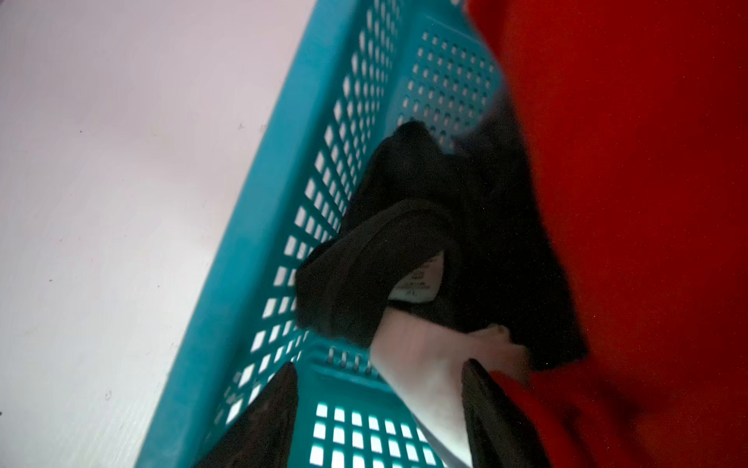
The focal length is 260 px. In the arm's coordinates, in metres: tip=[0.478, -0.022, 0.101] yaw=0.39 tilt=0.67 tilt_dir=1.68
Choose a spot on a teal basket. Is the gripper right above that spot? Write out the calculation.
Teal basket: pixel (336, 109)
Going straight down, the gripper lands at: (346, 333)
Error right in the image ≈ -0.016 m
Error up in the image ≈ 0.097 m
Image right, in the arm's axes = (cos(yaw), sin(yaw)) = (cos(0.39), sin(0.39)) = (0.925, 0.380)
Image up, in the arm's axes = (-sin(yaw), cos(yaw)) = (-0.380, 0.925)
Move = error right × image right + error up × image up = -0.016 × (0.925, 0.380) + 0.097 × (-0.380, 0.925) = (-0.052, 0.084) m
New position = tip + move = (0.478, -0.022) + (-0.052, 0.084) = (0.426, 0.062) m
Length of the move = √((-0.052)² + 0.084²) = 0.099 m
Lined up (within 0.02 m)? 0.099 ≥ 0.02, so no
